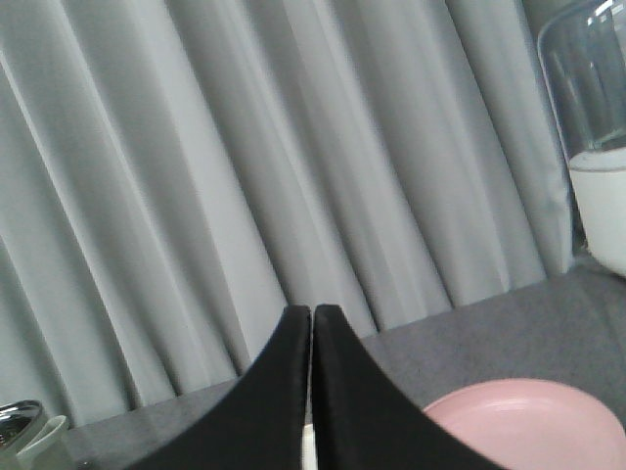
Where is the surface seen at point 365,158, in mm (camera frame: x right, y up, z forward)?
(84, 99, 777)

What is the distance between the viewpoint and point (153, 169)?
81.8 cm

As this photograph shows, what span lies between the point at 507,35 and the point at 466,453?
0.779 m

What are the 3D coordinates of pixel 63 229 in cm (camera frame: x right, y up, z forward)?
(-44.3, -1.8, 86.8)

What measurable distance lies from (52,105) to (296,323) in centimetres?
84.8

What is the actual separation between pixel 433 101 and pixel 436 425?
74.5 centimetres

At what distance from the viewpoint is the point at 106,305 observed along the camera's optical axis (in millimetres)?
849

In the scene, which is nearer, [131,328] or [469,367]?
[469,367]

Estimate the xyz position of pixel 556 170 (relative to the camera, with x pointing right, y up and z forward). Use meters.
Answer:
(0.373, 0.075, 0.752)

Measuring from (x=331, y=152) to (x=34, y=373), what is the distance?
0.680m

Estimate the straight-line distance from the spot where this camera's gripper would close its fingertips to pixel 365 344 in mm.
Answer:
706

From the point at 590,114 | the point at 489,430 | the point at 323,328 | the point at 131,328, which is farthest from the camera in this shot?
the point at 131,328

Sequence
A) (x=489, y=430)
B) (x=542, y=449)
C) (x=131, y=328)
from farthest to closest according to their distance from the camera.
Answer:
(x=131, y=328)
(x=489, y=430)
(x=542, y=449)

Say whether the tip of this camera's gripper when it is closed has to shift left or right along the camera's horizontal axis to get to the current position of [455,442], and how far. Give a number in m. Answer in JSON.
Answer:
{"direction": "right", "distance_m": 0.019}

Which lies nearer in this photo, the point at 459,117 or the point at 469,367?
the point at 469,367

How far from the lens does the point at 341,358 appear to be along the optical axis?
9.0 cm

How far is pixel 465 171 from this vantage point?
2.541 ft

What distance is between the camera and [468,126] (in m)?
0.747

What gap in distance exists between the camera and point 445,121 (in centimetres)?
76.4

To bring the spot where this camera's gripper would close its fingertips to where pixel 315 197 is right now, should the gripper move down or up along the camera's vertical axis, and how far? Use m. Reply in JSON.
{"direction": "up", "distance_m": 0.066}

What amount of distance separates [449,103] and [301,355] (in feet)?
2.366

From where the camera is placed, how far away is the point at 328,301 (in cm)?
83.5

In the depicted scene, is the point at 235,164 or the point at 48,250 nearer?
the point at 235,164

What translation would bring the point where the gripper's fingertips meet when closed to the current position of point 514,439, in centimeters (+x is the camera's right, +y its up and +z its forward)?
(18.4, -17.1, 32.9)

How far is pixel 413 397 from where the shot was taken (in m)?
0.591

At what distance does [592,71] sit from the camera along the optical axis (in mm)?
663

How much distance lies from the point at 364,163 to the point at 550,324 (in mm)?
352
